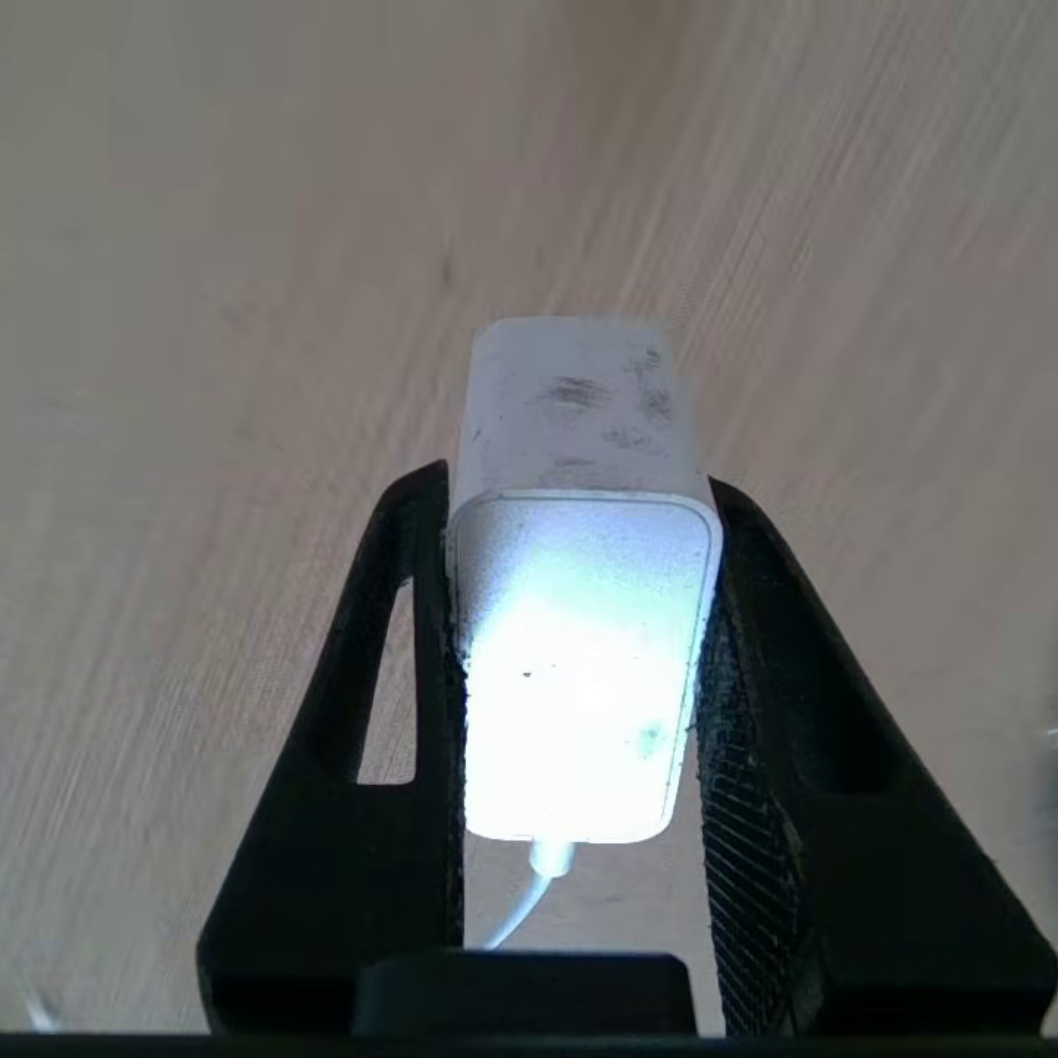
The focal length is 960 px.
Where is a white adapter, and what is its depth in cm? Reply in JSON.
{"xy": [584, 519], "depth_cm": 9.8}
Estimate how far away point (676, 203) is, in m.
0.186
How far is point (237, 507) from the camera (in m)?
0.202
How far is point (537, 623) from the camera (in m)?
0.105
